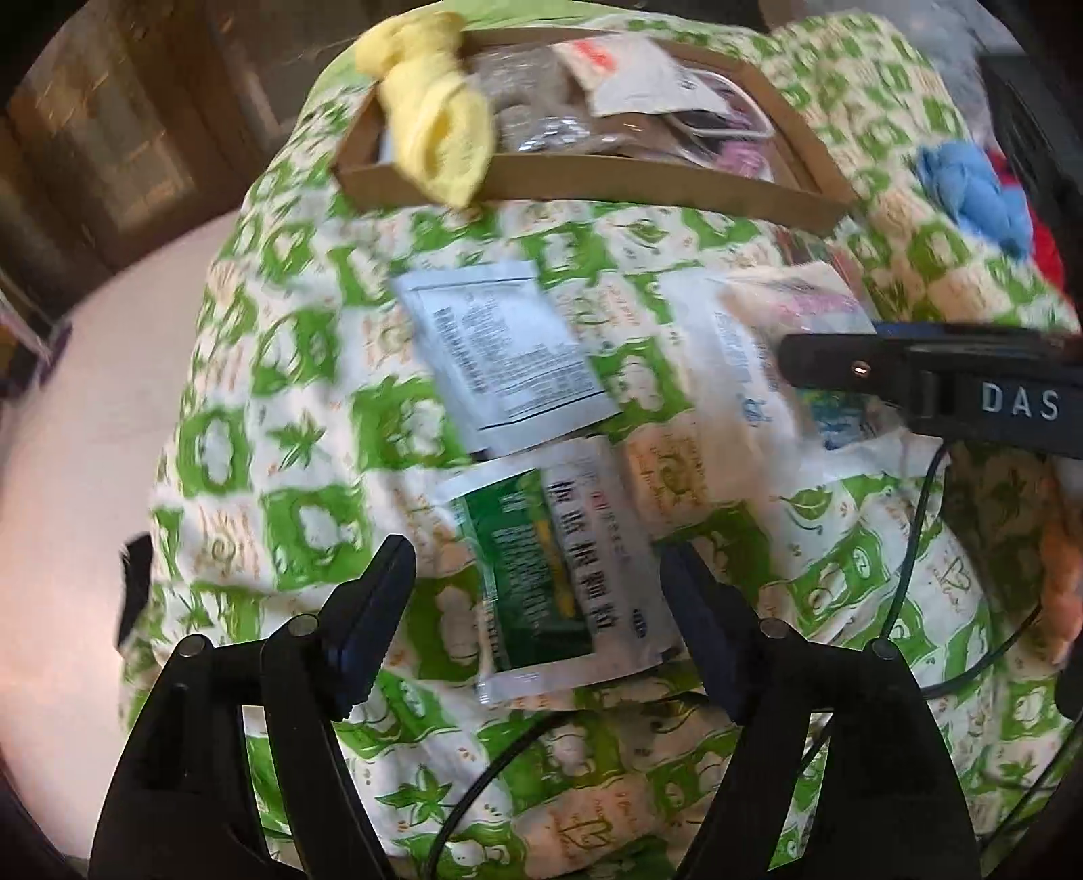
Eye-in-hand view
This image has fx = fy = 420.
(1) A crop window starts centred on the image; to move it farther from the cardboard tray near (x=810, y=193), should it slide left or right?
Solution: left
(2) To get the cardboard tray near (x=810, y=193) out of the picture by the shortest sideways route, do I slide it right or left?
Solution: right
